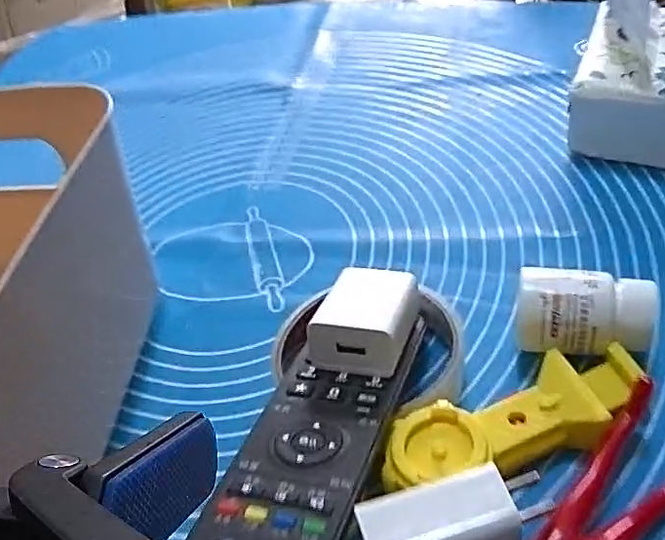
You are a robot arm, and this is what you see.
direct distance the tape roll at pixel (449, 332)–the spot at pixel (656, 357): 9.5 cm
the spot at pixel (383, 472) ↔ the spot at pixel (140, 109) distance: 38.4 cm
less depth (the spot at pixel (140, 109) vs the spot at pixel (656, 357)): The spot at pixel (656, 357)
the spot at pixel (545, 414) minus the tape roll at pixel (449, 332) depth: -4.5 cm
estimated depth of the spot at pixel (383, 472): 26.1 cm
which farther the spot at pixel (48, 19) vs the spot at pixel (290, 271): The spot at pixel (48, 19)
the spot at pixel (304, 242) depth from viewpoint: 40.0 cm
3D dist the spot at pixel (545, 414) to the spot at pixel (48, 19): 108.8 cm
